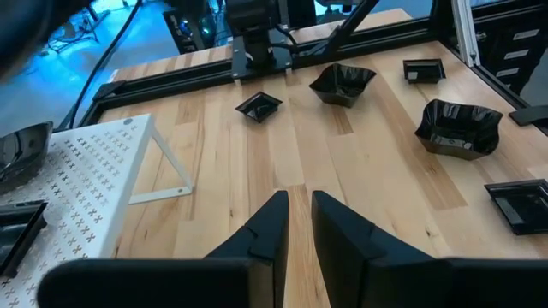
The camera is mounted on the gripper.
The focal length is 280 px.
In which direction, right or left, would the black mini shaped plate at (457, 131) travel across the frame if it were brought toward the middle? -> left
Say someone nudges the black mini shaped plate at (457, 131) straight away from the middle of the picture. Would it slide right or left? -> right
